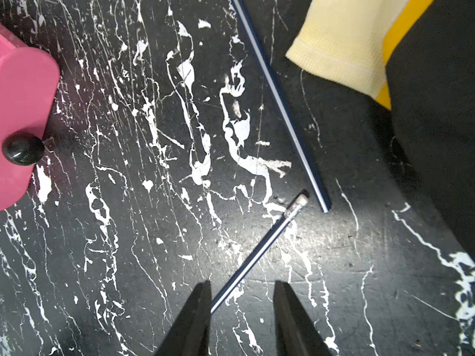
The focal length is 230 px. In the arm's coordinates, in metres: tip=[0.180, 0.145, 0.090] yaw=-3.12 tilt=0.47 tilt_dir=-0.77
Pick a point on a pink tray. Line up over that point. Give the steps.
Pink tray: pixel (21, 69)
Going straight down, the gripper lands at: (279, 225)
Error right in the image: about -0.223 m
Error up in the image: about 0.113 m
Image right, in the arm's axes = (cos(yaw), sin(yaw)) = (cos(-3.12), sin(-3.12)) = (-1.000, -0.022)
Image up, in the arm's axes = (-sin(yaw), cos(yaw)) = (0.022, -1.000)
Move = error right * image right + error up * image up = -0.223 * (-1.000, -0.022) + 0.113 * (0.022, -1.000) = (0.225, -0.108) m
Goal = tip + move = (0.180, 0.145) + (0.225, -0.108) = (0.405, 0.037) m
Length of the move = sqrt(0.225^2 + (-0.108)^2) = 0.250 m
Lined up before moving (within 0.02 m)? 0.250 >= 0.02, so no
